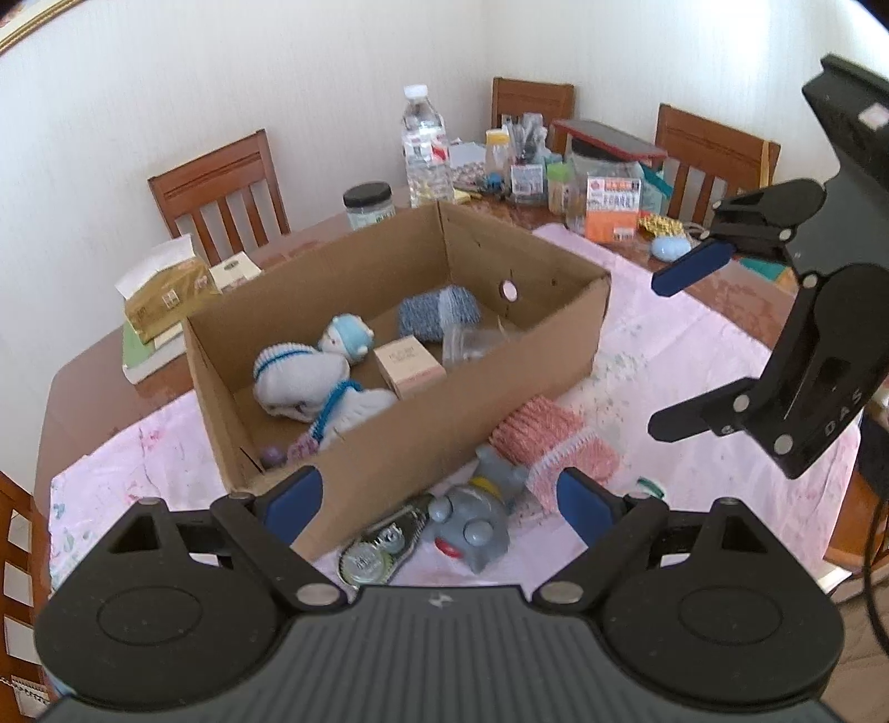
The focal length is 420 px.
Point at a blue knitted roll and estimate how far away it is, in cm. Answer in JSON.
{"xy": [424, 315], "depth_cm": 38.9}
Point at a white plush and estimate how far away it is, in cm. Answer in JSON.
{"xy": [294, 377], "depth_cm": 33.1}
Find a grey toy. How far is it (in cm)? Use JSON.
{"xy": [467, 520], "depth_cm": 23.5}
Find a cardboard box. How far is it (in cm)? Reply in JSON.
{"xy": [399, 452], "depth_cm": 23.7}
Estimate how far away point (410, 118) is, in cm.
48.8
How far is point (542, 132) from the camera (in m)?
0.54
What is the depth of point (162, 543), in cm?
6.4
